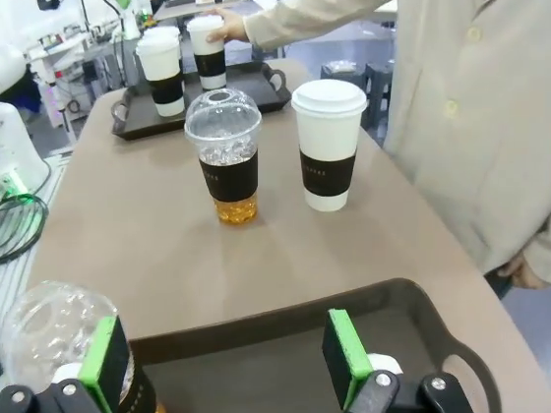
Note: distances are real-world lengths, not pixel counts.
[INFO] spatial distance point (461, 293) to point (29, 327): 41.8cm
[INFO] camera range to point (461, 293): 37.1cm
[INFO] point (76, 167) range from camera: 63.5cm
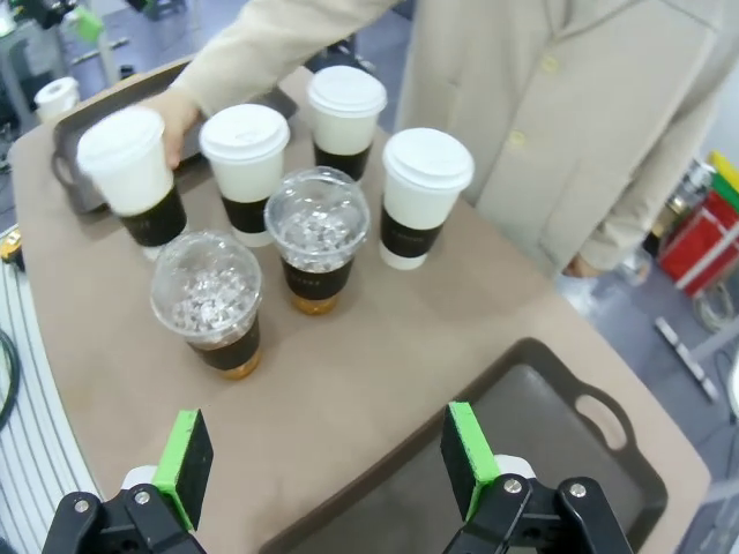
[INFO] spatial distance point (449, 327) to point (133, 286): 38.8cm
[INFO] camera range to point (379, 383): 43.9cm
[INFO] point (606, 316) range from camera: 172.3cm
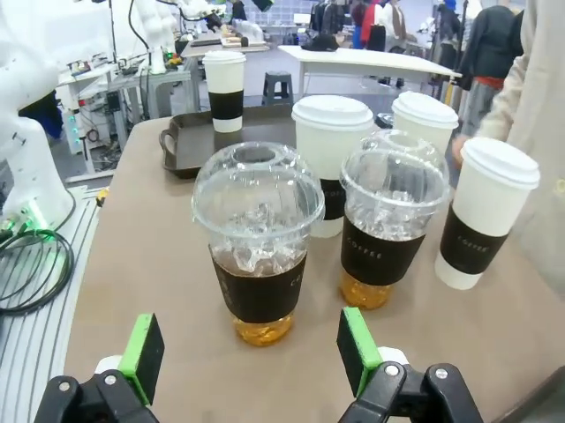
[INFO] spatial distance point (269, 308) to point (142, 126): 67.7cm
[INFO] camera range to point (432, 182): 22.2cm
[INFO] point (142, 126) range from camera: 73.5cm
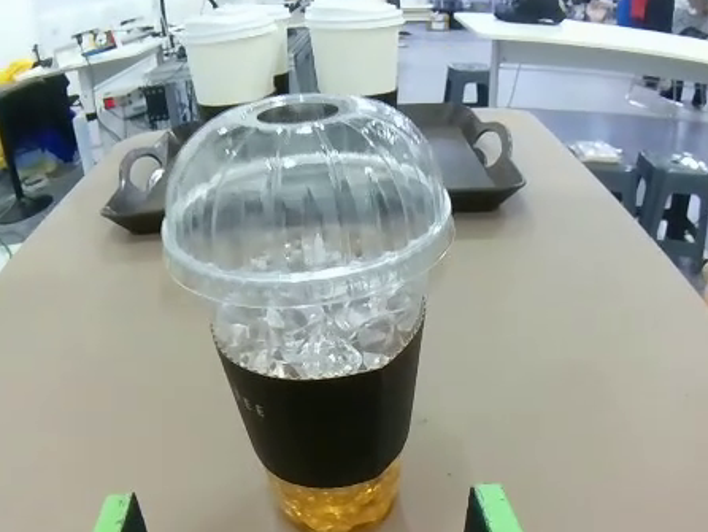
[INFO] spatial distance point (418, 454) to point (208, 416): 11.8cm
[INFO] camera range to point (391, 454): 21.0cm
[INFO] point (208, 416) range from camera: 30.4cm
